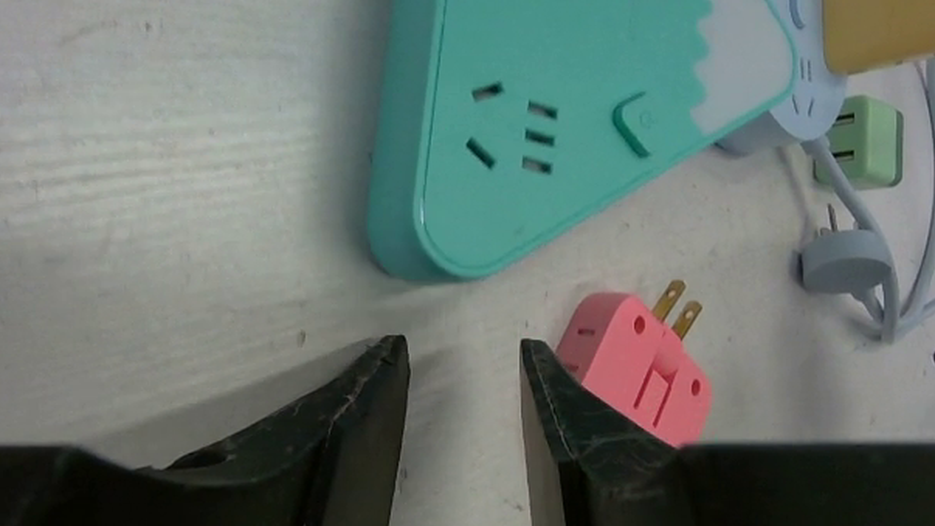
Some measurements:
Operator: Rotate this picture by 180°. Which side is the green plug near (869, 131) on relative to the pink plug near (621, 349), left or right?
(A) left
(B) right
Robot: A
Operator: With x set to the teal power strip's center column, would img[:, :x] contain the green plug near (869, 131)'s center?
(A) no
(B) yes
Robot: A
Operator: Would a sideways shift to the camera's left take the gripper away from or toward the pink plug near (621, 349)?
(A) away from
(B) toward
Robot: A
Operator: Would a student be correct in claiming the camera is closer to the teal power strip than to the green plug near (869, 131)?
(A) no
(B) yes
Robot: B
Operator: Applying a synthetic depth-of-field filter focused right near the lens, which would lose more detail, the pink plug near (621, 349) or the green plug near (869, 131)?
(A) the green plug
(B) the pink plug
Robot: A
